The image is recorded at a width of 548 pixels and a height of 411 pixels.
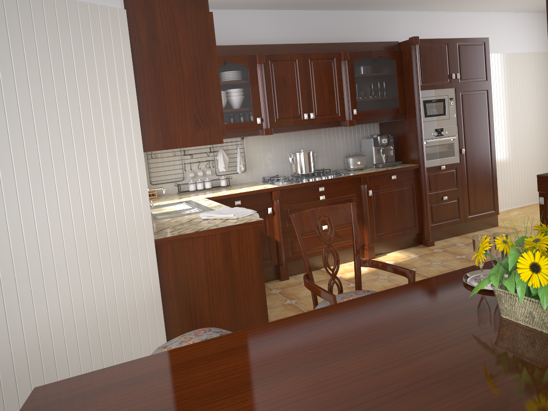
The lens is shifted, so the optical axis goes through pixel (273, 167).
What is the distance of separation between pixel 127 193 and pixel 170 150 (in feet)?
6.75

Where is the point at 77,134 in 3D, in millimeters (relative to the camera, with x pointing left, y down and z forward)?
(836, -143, 2017)

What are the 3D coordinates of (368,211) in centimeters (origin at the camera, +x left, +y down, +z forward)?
(-89, 41, 443)

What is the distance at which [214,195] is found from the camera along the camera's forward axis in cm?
383

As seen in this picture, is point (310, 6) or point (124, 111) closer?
point (124, 111)

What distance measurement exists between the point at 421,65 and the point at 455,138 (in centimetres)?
82

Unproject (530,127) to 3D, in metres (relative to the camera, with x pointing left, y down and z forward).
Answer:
(-3.31, -0.52, 6.09)

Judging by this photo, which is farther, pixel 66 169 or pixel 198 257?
pixel 198 257

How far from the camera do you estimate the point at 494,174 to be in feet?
16.6

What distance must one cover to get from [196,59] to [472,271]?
1.66m

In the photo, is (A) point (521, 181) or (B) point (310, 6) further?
(A) point (521, 181)

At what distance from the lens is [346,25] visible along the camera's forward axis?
16.2 feet

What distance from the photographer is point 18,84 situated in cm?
182

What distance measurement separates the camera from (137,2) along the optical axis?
2343mm

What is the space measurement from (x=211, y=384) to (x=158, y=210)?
2537mm

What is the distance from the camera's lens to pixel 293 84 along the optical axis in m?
4.20

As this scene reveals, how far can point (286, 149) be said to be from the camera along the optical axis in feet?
15.4

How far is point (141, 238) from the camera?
228 centimetres

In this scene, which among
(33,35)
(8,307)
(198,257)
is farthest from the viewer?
(198,257)

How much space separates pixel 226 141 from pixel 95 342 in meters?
2.62

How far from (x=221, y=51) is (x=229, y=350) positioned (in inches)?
122

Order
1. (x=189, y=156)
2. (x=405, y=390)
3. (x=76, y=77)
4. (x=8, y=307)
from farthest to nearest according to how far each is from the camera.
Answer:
1. (x=189, y=156)
2. (x=76, y=77)
3. (x=8, y=307)
4. (x=405, y=390)

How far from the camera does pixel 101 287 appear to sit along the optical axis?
209cm
